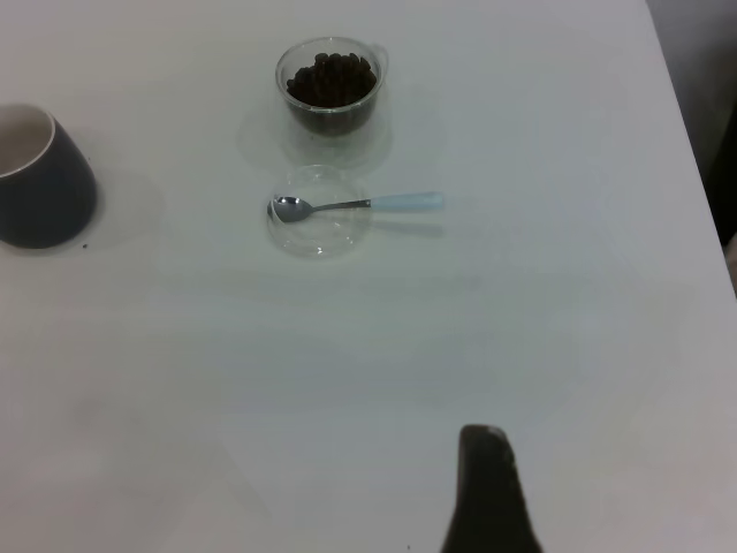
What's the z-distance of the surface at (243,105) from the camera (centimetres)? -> roughly 64.6 cm
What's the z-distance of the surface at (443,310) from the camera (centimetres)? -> roughly 53.2 cm
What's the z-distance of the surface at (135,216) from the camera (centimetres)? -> roughly 58.3 cm
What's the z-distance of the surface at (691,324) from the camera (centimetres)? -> roughly 52.1 cm
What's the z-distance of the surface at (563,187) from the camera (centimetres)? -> roughly 59.1 cm
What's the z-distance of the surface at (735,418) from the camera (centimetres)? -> roughly 48.3 cm
